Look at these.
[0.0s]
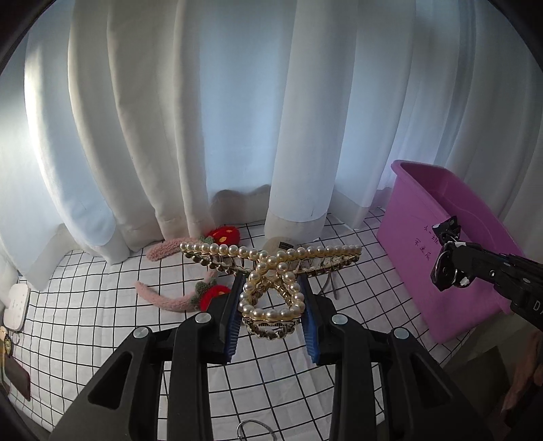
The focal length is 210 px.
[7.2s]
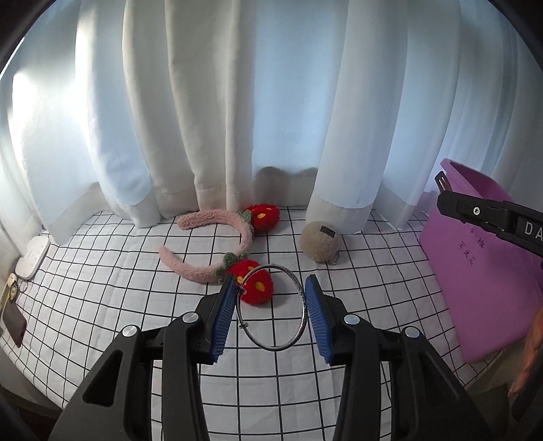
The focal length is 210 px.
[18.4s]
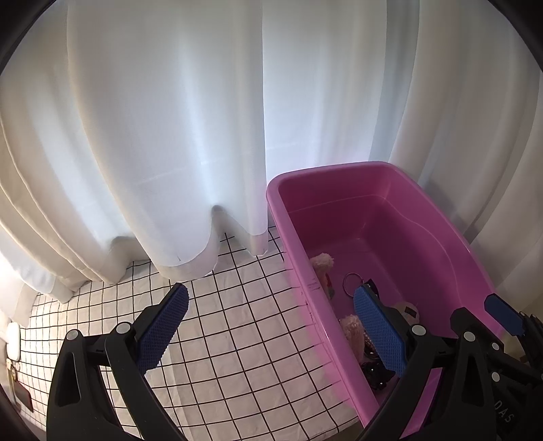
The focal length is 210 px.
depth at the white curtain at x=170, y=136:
21.5 centimeters
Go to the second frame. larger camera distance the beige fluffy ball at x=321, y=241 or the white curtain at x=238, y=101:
the beige fluffy ball
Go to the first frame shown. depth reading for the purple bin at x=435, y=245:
26.1 centimeters
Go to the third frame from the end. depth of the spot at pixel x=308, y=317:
8.5 centimeters
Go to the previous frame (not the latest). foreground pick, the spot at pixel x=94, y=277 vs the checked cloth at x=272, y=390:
the checked cloth at x=272, y=390
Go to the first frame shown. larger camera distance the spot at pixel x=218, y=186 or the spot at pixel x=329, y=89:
the spot at pixel x=218, y=186
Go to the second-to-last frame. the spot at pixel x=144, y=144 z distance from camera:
27.1 centimeters
